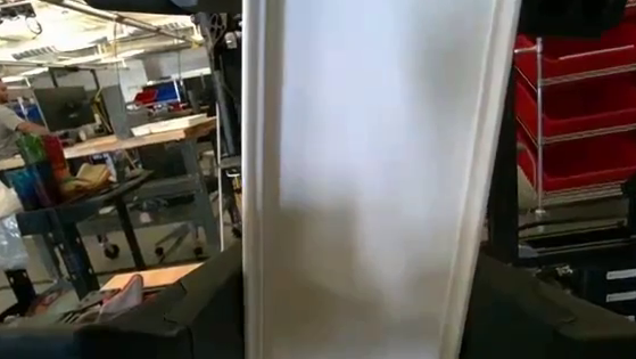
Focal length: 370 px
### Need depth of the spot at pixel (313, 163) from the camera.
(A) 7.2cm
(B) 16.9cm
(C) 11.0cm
A

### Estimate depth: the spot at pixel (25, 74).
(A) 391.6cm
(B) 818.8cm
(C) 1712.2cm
A

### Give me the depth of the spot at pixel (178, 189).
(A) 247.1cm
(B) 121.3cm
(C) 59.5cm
A

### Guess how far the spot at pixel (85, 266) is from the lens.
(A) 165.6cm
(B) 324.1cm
A

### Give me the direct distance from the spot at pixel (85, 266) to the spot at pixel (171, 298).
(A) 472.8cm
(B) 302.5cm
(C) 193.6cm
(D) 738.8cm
C

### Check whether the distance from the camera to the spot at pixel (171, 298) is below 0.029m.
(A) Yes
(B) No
B

